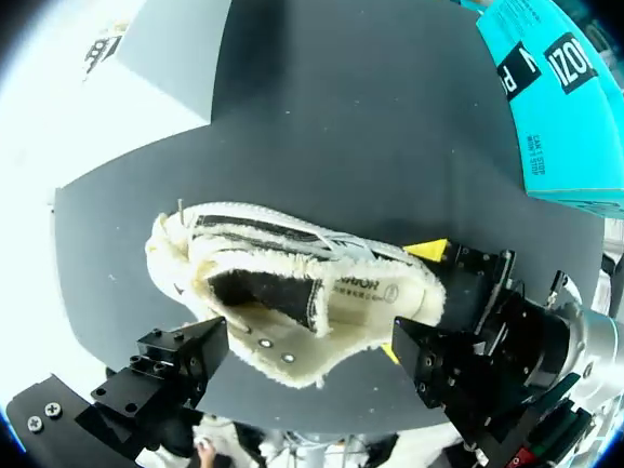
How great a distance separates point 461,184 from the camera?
0.19 metres

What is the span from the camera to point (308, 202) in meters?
0.20

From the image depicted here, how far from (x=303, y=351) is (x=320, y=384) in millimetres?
133

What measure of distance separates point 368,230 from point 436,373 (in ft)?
0.50

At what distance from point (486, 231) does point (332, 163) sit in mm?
180

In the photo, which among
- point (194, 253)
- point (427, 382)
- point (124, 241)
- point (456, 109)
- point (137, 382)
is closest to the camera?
point (137, 382)

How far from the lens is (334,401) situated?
0.22 meters

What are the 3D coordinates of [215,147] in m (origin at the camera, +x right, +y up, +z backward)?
(-0.096, 0.088, -0.204)

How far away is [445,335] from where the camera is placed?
76 mm

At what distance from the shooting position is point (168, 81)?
121mm

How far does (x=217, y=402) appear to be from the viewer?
0.24 metres

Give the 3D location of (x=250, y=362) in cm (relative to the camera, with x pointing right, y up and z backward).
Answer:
(-3.6, -7.6, -11.7)

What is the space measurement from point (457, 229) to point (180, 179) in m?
0.29

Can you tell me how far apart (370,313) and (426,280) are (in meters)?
0.06

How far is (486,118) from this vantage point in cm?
18.3

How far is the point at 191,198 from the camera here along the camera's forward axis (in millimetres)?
209

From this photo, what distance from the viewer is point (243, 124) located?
0.20 meters

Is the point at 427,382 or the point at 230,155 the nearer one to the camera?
the point at 427,382

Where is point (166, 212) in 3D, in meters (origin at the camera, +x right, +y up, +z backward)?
(-0.159, 0.025, -0.213)

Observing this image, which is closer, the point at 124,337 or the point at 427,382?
the point at 427,382

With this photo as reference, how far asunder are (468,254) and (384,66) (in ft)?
0.67

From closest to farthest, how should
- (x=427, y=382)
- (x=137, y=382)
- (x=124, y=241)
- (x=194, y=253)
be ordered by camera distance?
(x=137, y=382)
(x=427, y=382)
(x=194, y=253)
(x=124, y=241)

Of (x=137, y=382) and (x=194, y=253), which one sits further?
(x=194, y=253)
